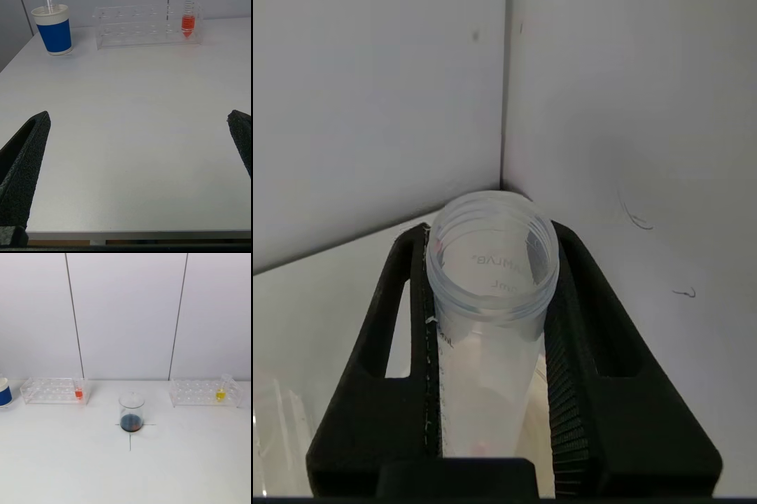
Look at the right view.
- What's nearer the camera in this picture, the spot at pixel (x=462, y=163) or the spot at pixel (x=631, y=209)?
1. the spot at pixel (x=462, y=163)
2. the spot at pixel (x=631, y=209)
- 2. the spot at pixel (x=631, y=209)
- distance from camera to the spot at pixel (x=436, y=123)?
1. 29.6 cm
2. 130.2 cm
3. 62.1 cm
4. 273.1 cm
- 1. 29.6 cm
- Depth of the spot at pixel (x=746, y=434) from the viewer?
1. 9.4 cm
2. 20.1 cm
3. 13.7 cm
- 2. 20.1 cm
- How far is the spot at pixel (x=597, y=405) from where the picture was taken?
1. 7.0 cm
2. 10.6 cm
- 2. 10.6 cm
